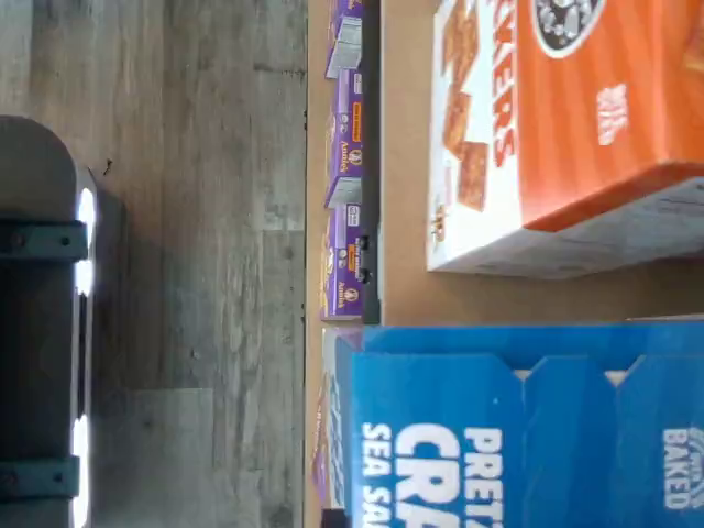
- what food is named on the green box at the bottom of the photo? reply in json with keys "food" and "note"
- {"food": "pretzel crackers, going by the partly cut-off text", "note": "the box at the bottom is blue, not green"}
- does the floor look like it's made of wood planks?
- yes, it has a greyish wood-plank look.
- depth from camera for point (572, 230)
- Approx. 21.1 cm.
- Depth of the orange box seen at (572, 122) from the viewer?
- Approx. 18.0 cm.
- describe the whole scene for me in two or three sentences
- several snack boxes sit on a tan cardboard-like surface on the right side, including large blue and orange ones and a row of small purple ones. to the left is a greyish wood-look floor. a dark object with a shiny edge sits at the far left.
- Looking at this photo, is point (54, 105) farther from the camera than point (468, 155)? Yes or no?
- Yes.
